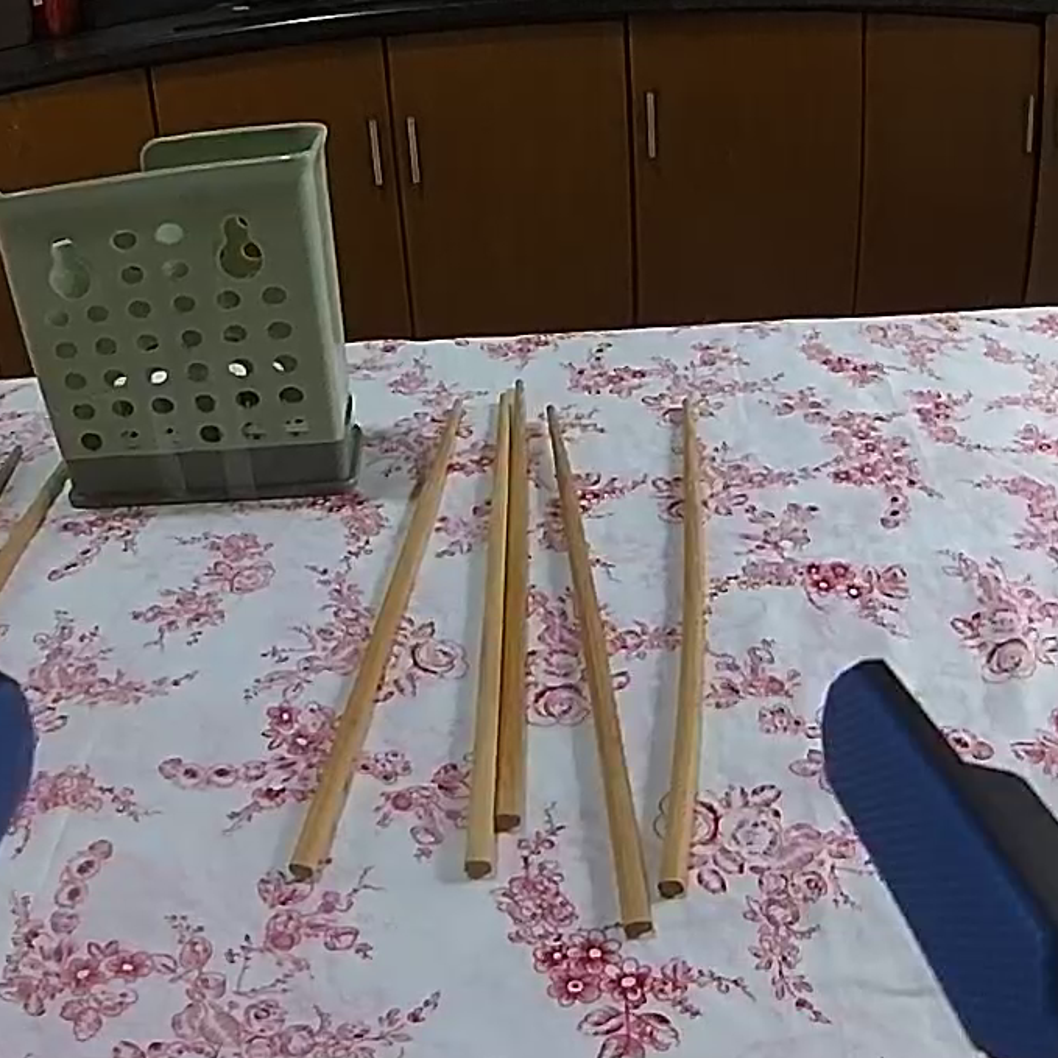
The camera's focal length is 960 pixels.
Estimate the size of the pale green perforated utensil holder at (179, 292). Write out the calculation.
Physical size: about 15.2 cm
Edge pixels: (152, 141), (190, 500)
Size in the image = sqrt((190 - 152)^2 + (500 - 141)^2) = 361 px
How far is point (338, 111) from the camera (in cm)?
142.8
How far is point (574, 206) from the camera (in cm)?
150.1
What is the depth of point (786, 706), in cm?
26.0
